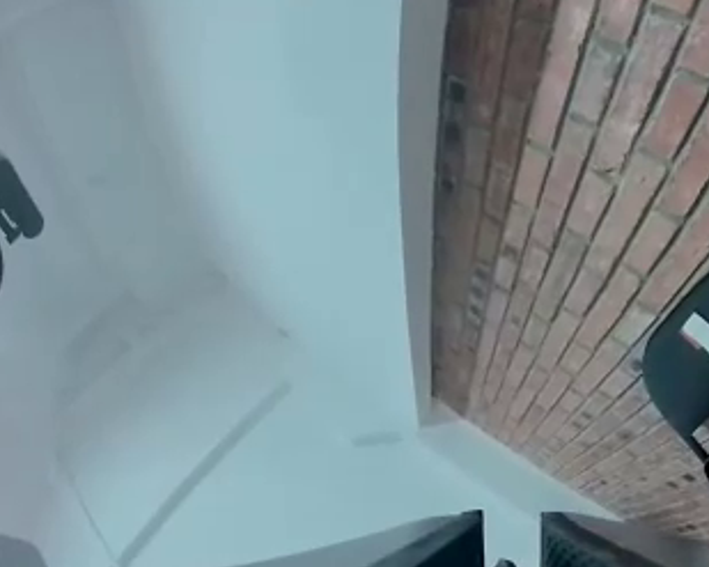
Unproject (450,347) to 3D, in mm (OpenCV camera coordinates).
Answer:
(299, 204, 1068)

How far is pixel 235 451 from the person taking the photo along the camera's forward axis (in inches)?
62.23

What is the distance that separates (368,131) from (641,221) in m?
0.454

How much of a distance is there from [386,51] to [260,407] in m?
1.613

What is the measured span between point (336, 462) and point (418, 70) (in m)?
1.441

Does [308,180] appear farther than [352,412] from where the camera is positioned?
No

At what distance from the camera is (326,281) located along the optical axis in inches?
42.85

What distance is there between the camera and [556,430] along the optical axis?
0.871 meters

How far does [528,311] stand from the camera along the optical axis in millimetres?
694

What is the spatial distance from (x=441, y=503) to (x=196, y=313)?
1.794 m

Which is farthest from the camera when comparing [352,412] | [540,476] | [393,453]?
[352,412]

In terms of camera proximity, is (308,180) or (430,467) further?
(430,467)

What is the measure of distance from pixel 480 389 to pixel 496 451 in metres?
0.387

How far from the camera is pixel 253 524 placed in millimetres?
1335

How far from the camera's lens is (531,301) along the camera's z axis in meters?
0.673

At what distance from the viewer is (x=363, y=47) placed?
48.0 cm

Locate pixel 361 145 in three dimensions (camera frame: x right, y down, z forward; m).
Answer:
(0.003, -0.234, 0.606)

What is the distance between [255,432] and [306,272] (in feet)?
2.958

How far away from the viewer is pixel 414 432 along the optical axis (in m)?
1.396

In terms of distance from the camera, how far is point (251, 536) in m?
1.304

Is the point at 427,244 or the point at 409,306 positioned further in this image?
the point at 409,306

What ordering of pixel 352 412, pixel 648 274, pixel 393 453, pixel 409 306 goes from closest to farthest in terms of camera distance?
pixel 648 274, pixel 409 306, pixel 393 453, pixel 352 412

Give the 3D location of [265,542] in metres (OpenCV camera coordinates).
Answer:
(-0.455, 1.023, 1.274)
